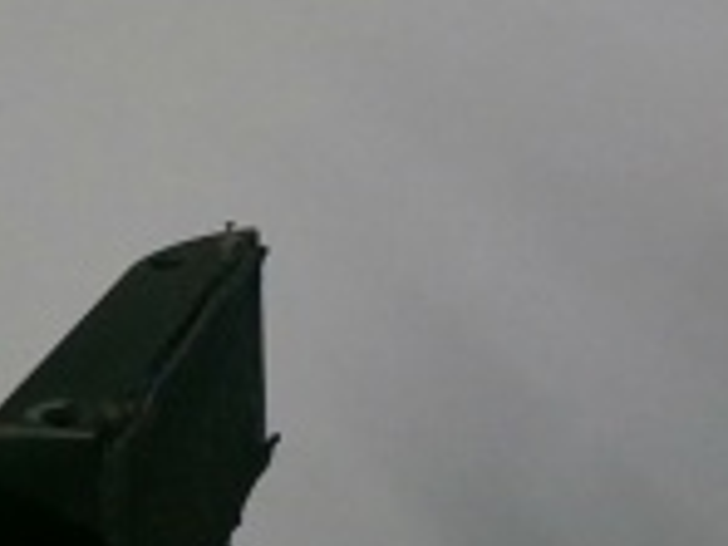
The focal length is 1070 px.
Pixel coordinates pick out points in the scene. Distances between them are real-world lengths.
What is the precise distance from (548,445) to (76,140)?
4.47 inches

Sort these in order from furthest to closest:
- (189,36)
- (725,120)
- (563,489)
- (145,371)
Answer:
(189,36), (725,120), (563,489), (145,371)

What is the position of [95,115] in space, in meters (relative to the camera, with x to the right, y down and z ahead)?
(-0.053, -0.032, 0.221)

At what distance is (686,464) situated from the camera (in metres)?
0.16

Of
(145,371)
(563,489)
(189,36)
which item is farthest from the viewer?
(189,36)

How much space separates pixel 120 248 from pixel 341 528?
70 millimetres

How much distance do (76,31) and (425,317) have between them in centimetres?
10.8

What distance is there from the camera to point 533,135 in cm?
19.7

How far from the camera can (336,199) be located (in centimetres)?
19.8

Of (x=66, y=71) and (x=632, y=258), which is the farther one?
(x=66, y=71)

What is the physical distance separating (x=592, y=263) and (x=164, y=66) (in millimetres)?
100

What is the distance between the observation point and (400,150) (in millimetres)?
201

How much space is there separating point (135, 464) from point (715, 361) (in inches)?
4.61

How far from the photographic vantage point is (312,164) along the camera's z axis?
203 millimetres

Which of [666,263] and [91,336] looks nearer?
[91,336]

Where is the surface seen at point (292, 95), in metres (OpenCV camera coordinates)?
(-0.014, -0.035, 0.214)

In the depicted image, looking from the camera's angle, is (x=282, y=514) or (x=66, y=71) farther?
(x=66, y=71)

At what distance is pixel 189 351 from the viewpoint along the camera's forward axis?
82 mm

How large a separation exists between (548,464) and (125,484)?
0.10m

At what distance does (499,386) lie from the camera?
0.562ft

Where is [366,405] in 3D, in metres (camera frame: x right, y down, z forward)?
(0.001, 0.021, 0.174)

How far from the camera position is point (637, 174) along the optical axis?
18.8cm

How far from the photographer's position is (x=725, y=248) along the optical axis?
0.18 meters
